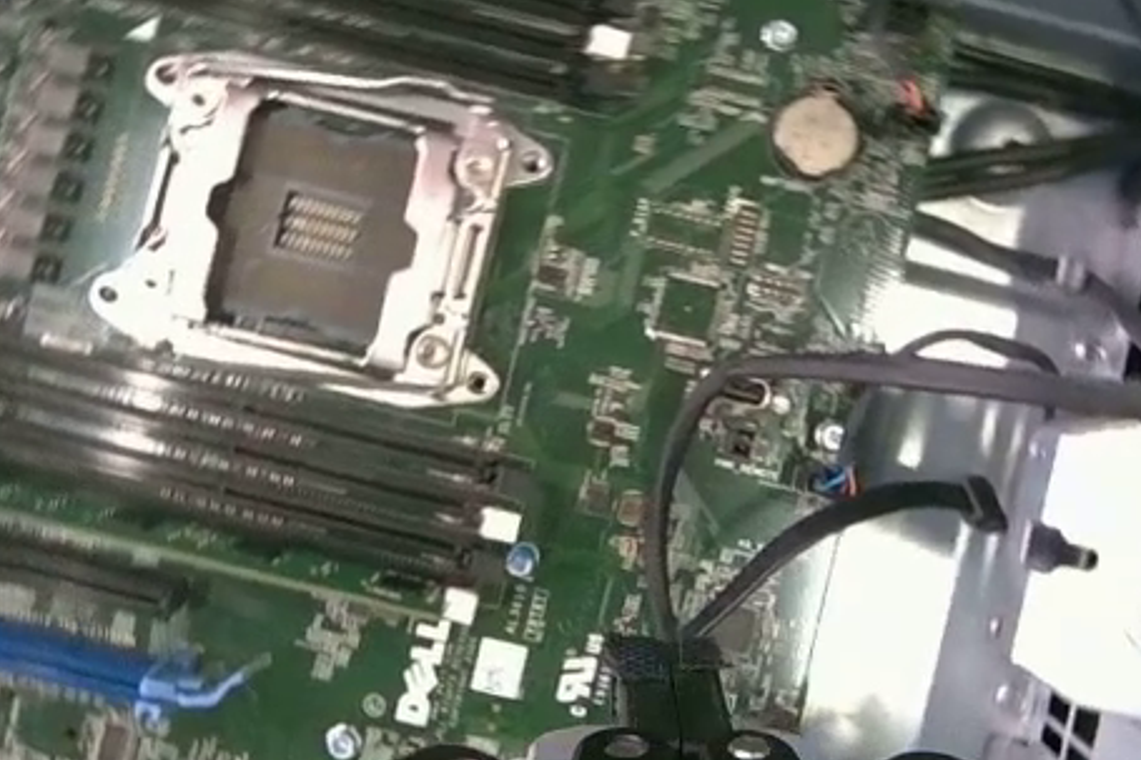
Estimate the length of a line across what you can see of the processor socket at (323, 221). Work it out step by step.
True span: about 8.4 cm
Edges: (156, 183), (488, 260)
Apparent span = sqrt((488 - 156)^2 + (260 - 183)^2) = 341 px
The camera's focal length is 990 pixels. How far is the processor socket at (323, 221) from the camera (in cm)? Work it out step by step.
Distance = focal length * true span / apparent span = 990 * 8.4 / 341 = 24.4 cm
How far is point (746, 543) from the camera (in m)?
0.24
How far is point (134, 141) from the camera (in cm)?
24.4
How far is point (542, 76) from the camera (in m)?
0.24
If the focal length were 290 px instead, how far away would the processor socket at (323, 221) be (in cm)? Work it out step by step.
Distance = focal length * true span / apparent span = 290 * 8.4 / 341 = 7.1 cm
